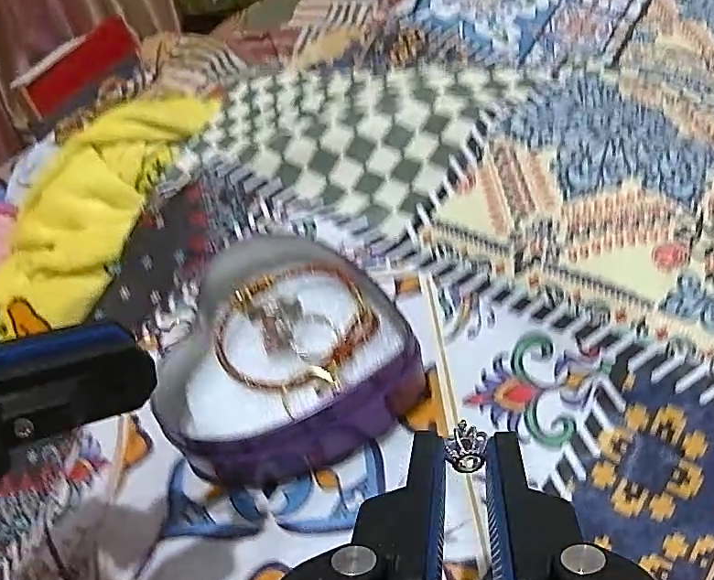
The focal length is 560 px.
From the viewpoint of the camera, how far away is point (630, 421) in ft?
0.60

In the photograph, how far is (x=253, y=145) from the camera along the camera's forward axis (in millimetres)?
311

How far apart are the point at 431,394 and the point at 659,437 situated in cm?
8.7

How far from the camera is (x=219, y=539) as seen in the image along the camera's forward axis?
0.18 meters

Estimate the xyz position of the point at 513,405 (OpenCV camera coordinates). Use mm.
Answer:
(57, 43, 201)

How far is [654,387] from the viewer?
0.588ft

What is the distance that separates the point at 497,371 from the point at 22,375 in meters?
0.17

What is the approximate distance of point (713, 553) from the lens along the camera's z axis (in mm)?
148

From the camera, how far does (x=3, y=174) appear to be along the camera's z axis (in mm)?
1087

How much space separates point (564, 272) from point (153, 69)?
2.995 feet

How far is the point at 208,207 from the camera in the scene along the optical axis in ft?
1.01

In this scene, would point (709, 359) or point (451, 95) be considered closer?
point (709, 359)

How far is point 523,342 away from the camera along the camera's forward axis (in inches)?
8.54

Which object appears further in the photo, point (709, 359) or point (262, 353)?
point (262, 353)

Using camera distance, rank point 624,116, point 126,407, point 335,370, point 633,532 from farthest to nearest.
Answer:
point 624,116 → point 335,370 → point 633,532 → point 126,407

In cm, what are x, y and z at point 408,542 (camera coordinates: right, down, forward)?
(0.7, 3.9, 8.2)

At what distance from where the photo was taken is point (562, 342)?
20.7cm

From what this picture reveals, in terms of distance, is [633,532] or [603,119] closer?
[633,532]

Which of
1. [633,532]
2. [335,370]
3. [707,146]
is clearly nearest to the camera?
[633,532]

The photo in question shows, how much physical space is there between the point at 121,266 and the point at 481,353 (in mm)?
217

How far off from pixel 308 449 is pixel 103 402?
0.268 ft

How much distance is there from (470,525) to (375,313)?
0.281ft

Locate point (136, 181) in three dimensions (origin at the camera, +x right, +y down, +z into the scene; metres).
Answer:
(-0.204, -0.098, 0.484)
